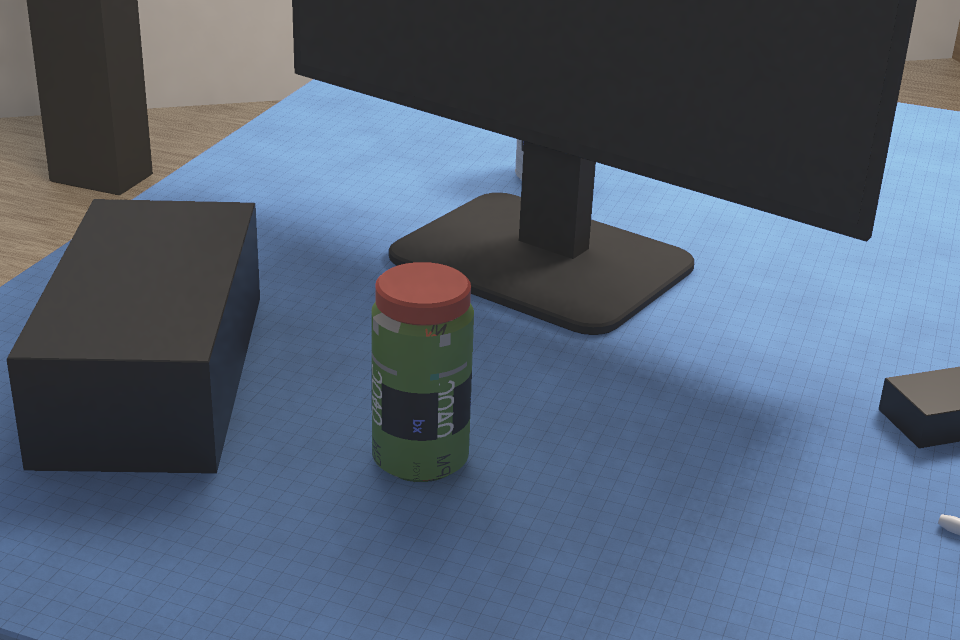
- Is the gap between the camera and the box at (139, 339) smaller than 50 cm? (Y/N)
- N.
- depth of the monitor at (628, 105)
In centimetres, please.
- 104.4 cm.
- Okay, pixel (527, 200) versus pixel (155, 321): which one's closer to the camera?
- Pixel (155, 321).
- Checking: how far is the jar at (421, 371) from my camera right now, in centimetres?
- 83.3 cm.
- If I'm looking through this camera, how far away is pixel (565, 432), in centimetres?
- 93.6 cm.
